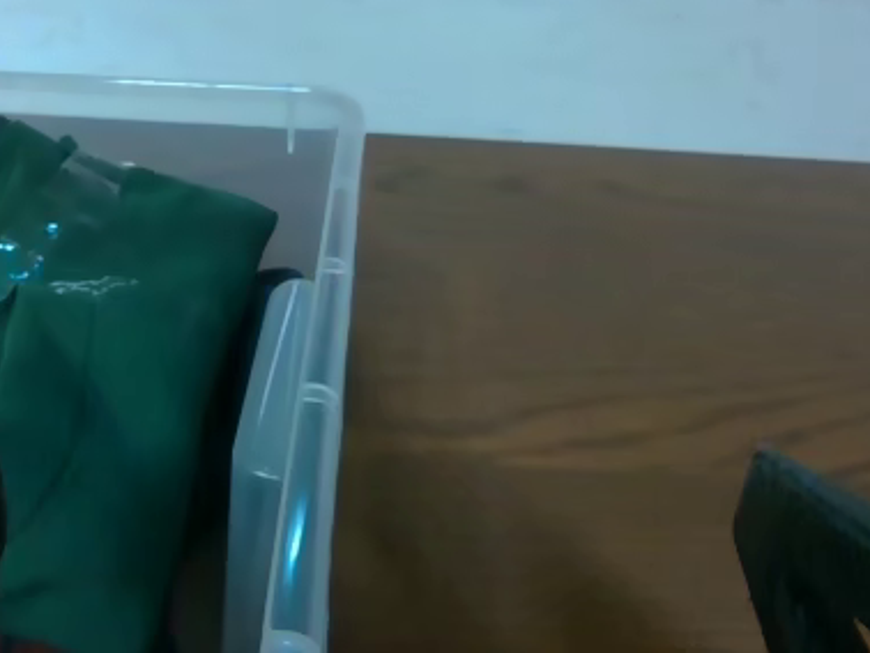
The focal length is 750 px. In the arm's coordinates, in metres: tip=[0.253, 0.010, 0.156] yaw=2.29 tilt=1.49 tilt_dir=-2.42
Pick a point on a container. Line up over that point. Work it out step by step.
Container: at (265, 143)
Where the gripper would land: below the image
Error right in the image ≈ -0.046 m
Error up in the image ≈ 0.241 m
Image right, in the arm's axes = (cos(yaw), sin(yaw)) = (cos(2.29), sin(2.29)) = (-0.659, 0.752)
Image up, in the arm's axes = (-sin(yaw), cos(yaw)) = (-0.752, -0.659)
Move = error right * image right + error up * image up = -0.046 * (-0.659, 0.752) + 0.241 * (-0.752, -0.659) = (-0.151, -0.193) m
New position = tip + move = (0.253, 0.010) + (-0.151, -0.193) = (0.102, -0.183) m
Distance to move = sqrt((-0.151)^2 + (-0.193)^2) = 0.245 m
Lined up to begin with (within 0.02 m)? 0.245 >= 0.02, so no
